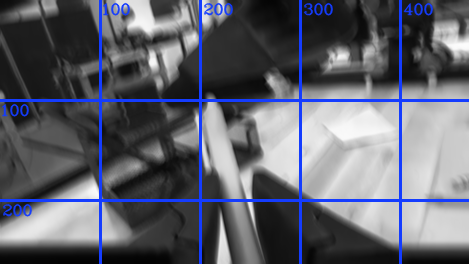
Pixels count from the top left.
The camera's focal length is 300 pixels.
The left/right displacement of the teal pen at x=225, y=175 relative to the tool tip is 0.5cm to the left.
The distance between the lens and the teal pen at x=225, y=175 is 10.7cm.
